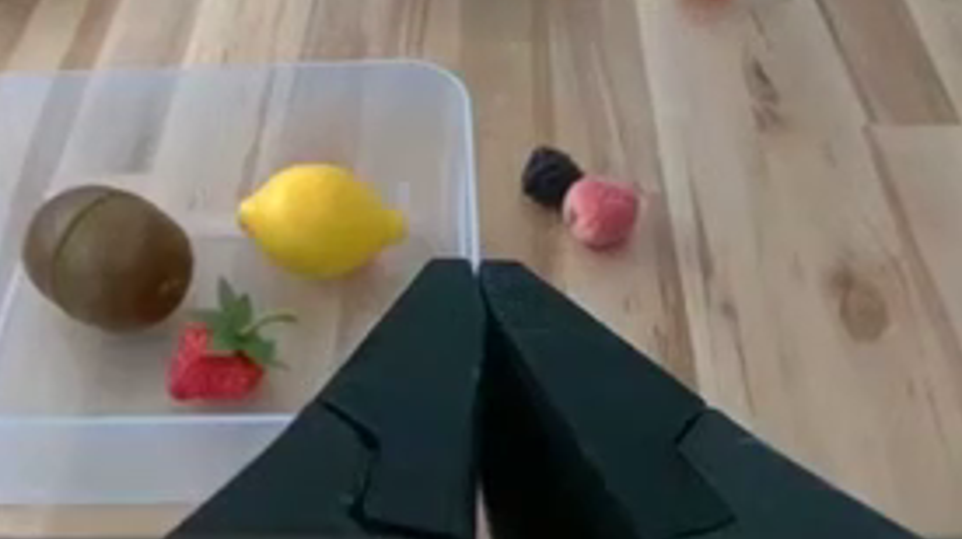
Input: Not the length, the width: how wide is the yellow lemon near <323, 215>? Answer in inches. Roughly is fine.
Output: Approximately 2 inches.
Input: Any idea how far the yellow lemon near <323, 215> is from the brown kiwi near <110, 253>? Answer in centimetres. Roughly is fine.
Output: Straight line: 8 centimetres.
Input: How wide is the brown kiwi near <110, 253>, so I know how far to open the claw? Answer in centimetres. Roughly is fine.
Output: 6 centimetres
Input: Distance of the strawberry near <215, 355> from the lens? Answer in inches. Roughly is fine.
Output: Close to 16 inches.
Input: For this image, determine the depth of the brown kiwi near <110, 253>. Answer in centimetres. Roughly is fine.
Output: 41 centimetres or so.
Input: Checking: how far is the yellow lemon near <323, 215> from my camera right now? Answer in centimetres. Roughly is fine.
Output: The yellow lemon near <323, 215> sits about 43 centimetres away.
